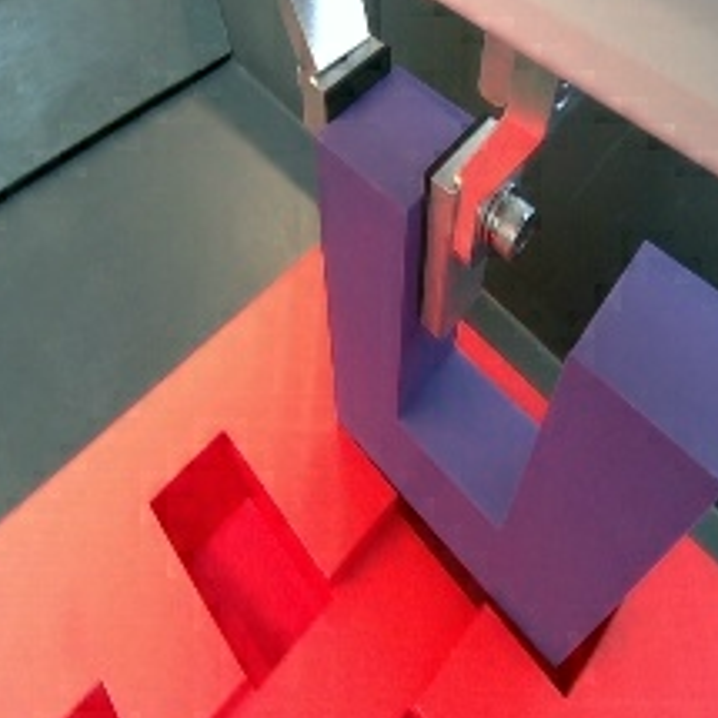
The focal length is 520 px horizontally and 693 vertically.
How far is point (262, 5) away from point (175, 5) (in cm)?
8.2

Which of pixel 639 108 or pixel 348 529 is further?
pixel 348 529

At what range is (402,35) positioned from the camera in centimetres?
28.8

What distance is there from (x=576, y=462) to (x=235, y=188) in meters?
0.287

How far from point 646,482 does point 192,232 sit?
0.963ft

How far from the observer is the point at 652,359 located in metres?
0.099

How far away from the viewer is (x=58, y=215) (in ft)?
1.131

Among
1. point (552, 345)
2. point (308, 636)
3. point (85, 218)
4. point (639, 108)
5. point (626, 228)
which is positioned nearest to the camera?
point (639, 108)

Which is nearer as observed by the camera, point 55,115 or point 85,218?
point 85,218

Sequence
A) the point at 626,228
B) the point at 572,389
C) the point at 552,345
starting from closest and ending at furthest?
the point at 572,389
the point at 626,228
the point at 552,345

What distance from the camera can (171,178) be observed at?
35.6cm

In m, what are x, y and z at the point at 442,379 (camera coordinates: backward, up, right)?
(-0.179, -0.005, 0.029)

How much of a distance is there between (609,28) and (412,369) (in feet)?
0.345

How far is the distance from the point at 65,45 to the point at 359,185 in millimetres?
345

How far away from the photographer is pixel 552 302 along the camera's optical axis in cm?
27.1

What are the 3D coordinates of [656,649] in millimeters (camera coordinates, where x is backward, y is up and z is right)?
(-161, -69, 94)

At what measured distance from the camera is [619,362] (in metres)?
0.099

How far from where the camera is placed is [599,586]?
130 millimetres

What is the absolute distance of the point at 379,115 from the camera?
0.436 feet

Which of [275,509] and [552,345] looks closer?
[275,509]

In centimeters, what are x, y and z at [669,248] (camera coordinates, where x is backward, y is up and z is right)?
(-22.3, 3.6, 13.6)

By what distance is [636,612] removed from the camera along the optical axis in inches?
6.54

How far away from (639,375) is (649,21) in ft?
0.173
